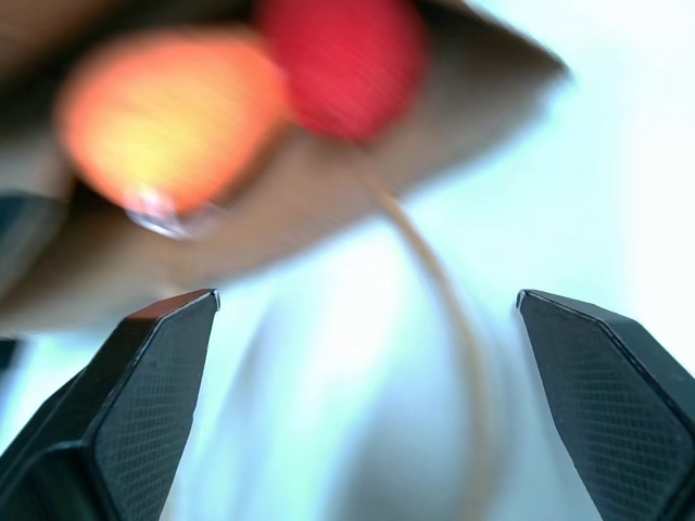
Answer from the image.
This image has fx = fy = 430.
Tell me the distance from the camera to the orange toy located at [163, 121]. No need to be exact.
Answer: Around 0.13m.
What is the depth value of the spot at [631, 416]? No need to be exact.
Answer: Around 0.06m.
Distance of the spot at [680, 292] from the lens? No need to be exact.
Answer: Around 0.10m.
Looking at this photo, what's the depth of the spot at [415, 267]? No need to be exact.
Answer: Around 0.12m.
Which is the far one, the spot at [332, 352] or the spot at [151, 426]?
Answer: The spot at [332, 352].
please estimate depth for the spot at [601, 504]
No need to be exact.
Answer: Around 0.07m.
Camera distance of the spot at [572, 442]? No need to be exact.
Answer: Around 0.08m.
